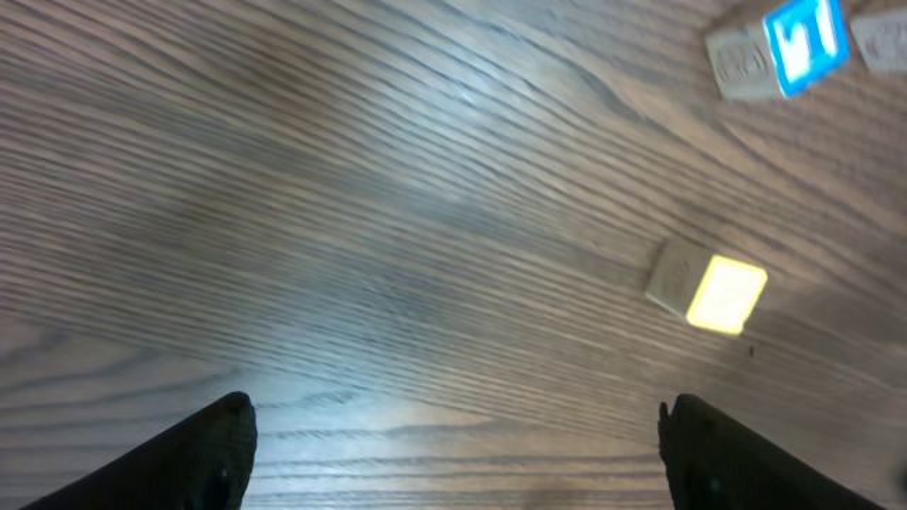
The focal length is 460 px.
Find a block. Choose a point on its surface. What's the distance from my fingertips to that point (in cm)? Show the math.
Where the fingertips would meet: pixel (451, 419), depth ≈ 9.5 cm
Block: pixel (706, 285), depth ≈ 18.5 cm
Forward = object depth - fingertip depth = 18.5 - 9.5 = 9.0 cm
Right of the fingertips ≈ 10.2 cm
Down from the fingertips ≈ -2.2 cm
Distance = √(forward² + right² + down²) = √(9.0² + 10.2² + (-2.2)²) = 13.8 cm
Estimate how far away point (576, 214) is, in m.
0.199
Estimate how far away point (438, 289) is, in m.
0.195
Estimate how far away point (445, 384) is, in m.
0.208
